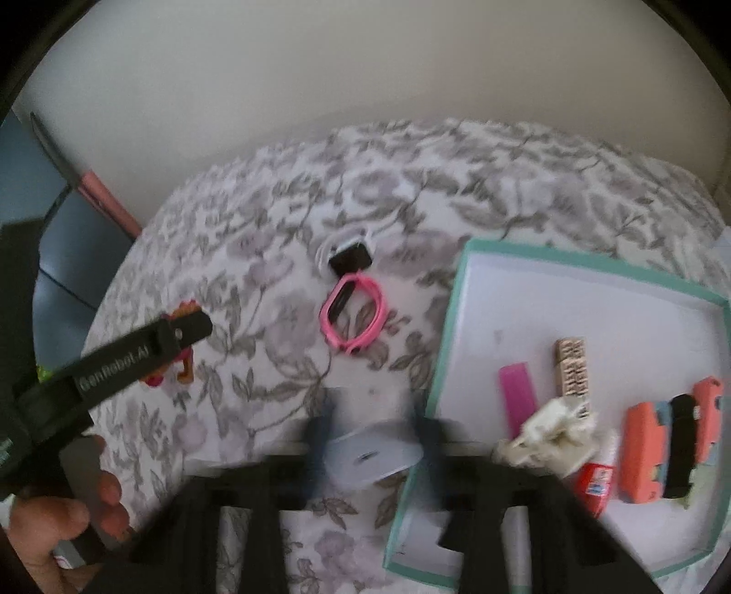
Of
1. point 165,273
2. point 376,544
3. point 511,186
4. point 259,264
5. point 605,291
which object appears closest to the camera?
point 376,544

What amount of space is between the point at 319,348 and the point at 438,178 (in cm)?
20.6

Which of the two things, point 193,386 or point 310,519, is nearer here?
point 310,519

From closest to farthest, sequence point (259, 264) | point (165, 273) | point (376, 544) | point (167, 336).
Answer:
point (167, 336)
point (376, 544)
point (259, 264)
point (165, 273)

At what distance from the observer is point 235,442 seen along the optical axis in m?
0.207

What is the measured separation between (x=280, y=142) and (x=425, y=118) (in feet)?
0.986

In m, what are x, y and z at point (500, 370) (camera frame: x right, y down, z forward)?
(0.084, 0.031, 0.166)

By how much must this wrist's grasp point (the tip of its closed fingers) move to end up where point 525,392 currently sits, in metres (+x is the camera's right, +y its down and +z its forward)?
(0.095, 0.007, 0.023)

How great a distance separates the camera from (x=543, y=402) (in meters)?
0.153

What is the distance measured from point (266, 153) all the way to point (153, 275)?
0.326 metres

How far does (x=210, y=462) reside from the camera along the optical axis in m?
0.204

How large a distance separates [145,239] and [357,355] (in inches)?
26.93

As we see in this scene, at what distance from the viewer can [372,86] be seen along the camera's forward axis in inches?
13.74

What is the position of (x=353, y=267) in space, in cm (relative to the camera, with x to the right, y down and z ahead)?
(-1.5, -4.7, 23.9)

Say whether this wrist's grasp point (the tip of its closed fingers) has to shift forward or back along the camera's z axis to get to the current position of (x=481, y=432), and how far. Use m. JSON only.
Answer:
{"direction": "forward", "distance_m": 0.030}

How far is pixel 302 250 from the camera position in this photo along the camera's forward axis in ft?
0.932

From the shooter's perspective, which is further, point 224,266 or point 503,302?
point 224,266

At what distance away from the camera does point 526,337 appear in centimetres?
17.5

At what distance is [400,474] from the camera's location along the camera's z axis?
164 mm

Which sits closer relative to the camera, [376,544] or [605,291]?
[376,544]

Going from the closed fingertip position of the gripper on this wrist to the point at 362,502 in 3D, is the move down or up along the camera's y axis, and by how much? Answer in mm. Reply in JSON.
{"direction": "down", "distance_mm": 85}

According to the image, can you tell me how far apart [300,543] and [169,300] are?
361 millimetres

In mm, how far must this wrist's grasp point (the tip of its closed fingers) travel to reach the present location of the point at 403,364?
73

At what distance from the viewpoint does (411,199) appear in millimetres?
270

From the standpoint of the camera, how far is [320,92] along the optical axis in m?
0.378

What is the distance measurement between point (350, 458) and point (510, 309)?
151mm

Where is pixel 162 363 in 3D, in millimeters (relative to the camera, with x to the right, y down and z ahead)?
(-86, 17, 92)
